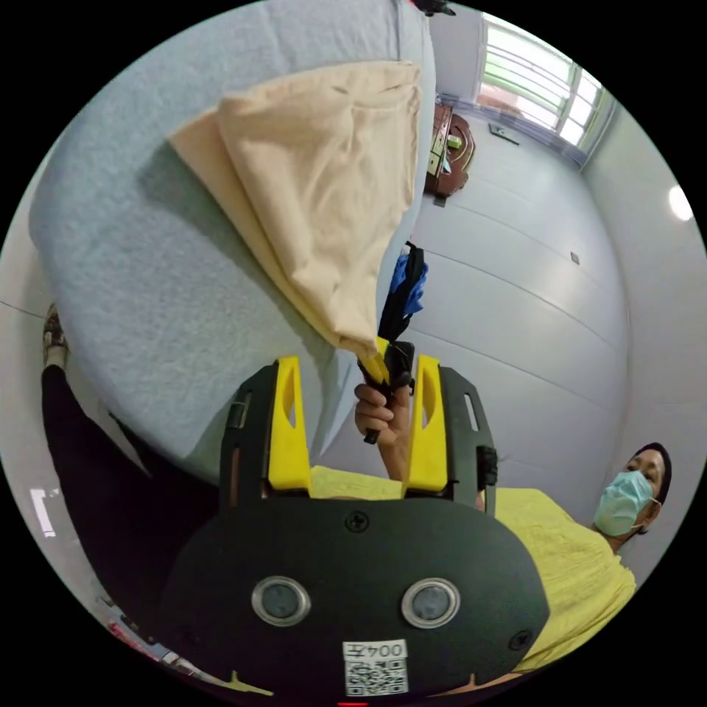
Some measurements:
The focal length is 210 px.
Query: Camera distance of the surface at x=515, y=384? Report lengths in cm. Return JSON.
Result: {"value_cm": 153.9}
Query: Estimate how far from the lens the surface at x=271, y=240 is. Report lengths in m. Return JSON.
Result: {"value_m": 0.134}
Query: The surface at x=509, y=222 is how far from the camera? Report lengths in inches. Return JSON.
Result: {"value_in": 63.8}
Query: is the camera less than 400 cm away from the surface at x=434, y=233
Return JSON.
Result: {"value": true}
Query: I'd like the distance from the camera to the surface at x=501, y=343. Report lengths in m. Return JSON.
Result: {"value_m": 1.579}
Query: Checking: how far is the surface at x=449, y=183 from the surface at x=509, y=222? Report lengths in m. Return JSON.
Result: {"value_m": 0.793}
